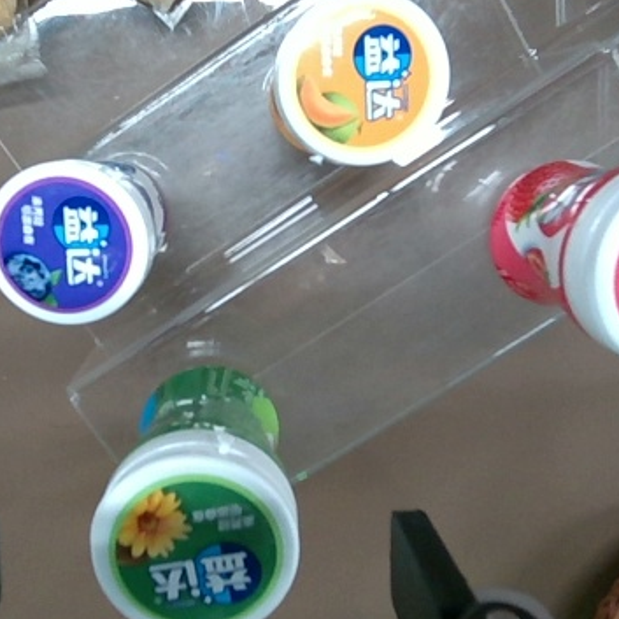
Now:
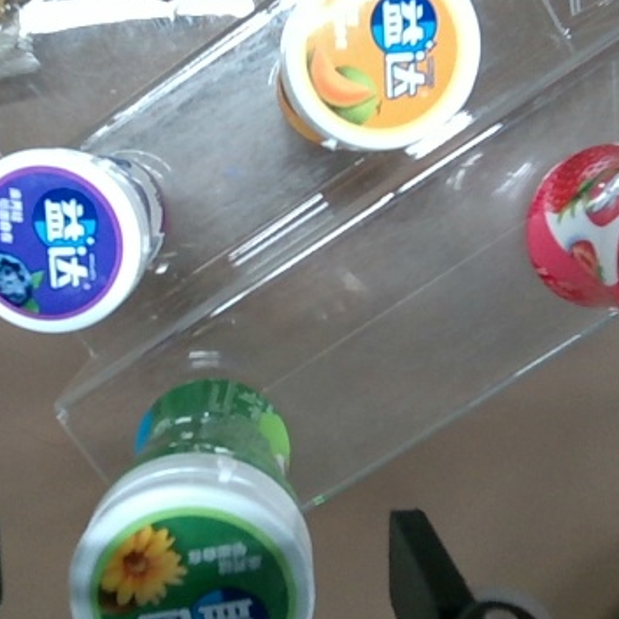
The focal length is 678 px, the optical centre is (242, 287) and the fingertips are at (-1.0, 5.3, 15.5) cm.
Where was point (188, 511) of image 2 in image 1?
[193, 478]
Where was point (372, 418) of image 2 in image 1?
[353, 400]
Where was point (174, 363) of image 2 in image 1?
[175, 352]
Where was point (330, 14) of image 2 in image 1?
[317, 46]
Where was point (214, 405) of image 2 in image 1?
[212, 389]
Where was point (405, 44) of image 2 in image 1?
[384, 73]
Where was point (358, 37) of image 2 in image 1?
[342, 66]
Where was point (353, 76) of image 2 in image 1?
[337, 100]
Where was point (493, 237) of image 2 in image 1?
[462, 240]
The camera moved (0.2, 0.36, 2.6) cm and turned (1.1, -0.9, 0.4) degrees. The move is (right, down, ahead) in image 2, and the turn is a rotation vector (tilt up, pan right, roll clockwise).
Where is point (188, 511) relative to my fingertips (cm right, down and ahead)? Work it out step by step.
Match in image 1: (193, 478)
Lens distortion: small
Corrected for the turn = (193, 478) rotated by (-1.1, 0.9, -0.4) degrees = (205, 492)
Parallax in y = 492 - 511 = -19 px
Pixels from centre = 492 - 287 = 205 px
Depth = (focal length * move down - pixels from centre * move ahead) / parallax = (678 * 0.36 - 205 * 2.6) / (-19) = (244.08 - 533) / (-19) = -288.92 / (-19) = 15.2 cm
Right of the camera = (x - centre x) * depth / focal length = (188 - 242) * 15.2 / 678 = -1.2 cm
Down from the camera = (y - centre y) * depth / focal length = (511 - 287) * 15.2 / 678 = 5.0 cm
Offset = (right, down, depth) - fingertips = (-1.2, 5.0, 15.2) - (-1.0, 5.3, 15.5) = (-0.2, -0.3, -0.3) cm
Would the fingertips close on that exact spot? yes
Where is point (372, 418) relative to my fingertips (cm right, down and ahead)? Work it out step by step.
Match in image 1: (353, 400)
Lens distortion: small
Corrected for the turn = (353, 400) rotated by (-1.1, 0.9, -0.4) degrees = (365, 413)
Parallax in x = 365 - 372 = -7 px, too small to triangulate
Depth: about 23.0 cm
Right of the camera = (x - centre x) * depth / focal length = (372 - 242) * 23.0 / 678 = 4.4 cm
Down from the camera = (y - centre y) * depth / focal length = (418 - 287) * 23.0 / 678 = 4.4 cm
Offset = (right, down, depth) - fingertips = (4.4, 4.4, 23.0) - (-1.0, 5.3, 15.5) = (5.4, -0.9, 7.5) cm
Would the fingertips close on that exact spot? no
